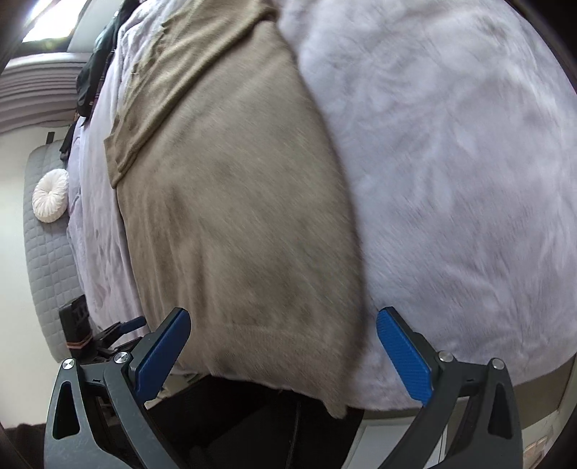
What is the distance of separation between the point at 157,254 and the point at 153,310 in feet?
0.384

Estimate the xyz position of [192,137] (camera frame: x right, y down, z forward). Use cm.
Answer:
(-9.8, -11.6, 20.3)

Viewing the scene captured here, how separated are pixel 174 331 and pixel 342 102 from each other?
14.8 centimetres

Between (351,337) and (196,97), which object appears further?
(196,97)

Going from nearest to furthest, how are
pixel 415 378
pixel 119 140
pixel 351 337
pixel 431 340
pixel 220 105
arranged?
pixel 415 378 < pixel 431 340 < pixel 351 337 < pixel 220 105 < pixel 119 140

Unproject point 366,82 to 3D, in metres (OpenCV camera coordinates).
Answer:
(0.045, -0.088, 0.090)

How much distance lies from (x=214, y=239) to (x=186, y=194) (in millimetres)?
68

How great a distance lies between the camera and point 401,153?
0.088 metres

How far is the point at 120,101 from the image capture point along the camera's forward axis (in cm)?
33.5

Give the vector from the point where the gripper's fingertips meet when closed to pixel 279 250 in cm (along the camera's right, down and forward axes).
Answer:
(-0.4, -3.3, 1.2)

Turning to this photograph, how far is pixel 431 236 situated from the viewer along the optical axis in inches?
3.21

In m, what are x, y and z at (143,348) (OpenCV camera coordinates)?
(-0.057, 0.042, 0.070)

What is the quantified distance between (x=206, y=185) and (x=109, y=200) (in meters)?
0.415

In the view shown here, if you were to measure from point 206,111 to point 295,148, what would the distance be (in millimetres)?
130

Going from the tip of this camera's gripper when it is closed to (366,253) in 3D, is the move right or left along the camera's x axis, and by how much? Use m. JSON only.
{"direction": "right", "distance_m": 0.040}

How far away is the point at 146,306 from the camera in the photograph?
34.1 cm

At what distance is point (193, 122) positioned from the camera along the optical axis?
0.201 metres

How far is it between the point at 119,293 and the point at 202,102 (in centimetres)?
47.1

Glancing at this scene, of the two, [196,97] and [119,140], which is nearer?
[196,97]

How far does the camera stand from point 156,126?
250mm

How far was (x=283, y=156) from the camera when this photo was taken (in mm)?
137

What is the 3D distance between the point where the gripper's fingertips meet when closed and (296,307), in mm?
8

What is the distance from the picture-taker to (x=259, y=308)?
0.156m

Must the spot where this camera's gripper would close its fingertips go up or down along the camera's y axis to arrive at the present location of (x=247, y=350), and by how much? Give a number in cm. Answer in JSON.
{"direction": "down", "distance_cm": 5.0}

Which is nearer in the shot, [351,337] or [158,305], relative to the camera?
[351,337]

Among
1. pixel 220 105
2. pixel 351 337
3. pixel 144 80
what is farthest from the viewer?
pixel 144 80

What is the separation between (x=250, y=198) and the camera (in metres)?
0.160
